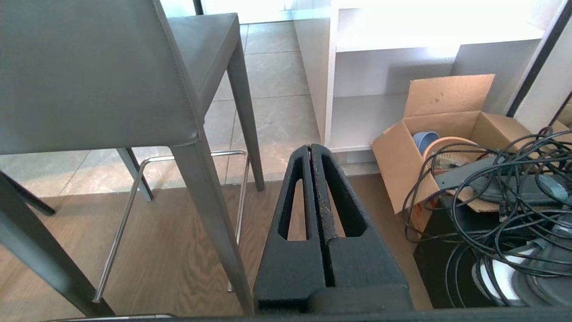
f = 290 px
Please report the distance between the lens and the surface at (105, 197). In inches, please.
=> 39.9 inches
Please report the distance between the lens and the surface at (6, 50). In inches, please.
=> 10.4 inches
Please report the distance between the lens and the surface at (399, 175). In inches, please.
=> 29.8 inches
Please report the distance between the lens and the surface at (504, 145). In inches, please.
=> 30.5 inches
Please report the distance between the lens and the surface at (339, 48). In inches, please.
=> 29.7 inches
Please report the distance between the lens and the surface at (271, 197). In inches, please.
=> 38.9 inches
